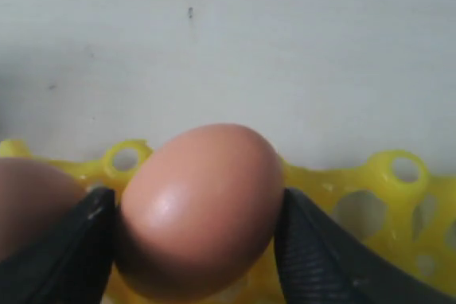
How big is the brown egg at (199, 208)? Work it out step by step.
True span ≈ 4.2 cm
Opposite edges: (190, 299), (209, 126)
Apparent span = √((209 − 190)² + (299 − 126)²) = 174 px
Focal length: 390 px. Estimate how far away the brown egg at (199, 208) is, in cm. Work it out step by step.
Distance from the camera = focal length × true span / apparent span = 390 × 4.2 / 174 = 9.4 cm
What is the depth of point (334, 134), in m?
0.18
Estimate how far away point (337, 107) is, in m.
0.19
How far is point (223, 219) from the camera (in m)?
0.09
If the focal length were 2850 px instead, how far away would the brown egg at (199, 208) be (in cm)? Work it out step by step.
Distance from the camera = focal length × true span / apparent span = 2850 × 4.2 / 174 = 68.8 cm
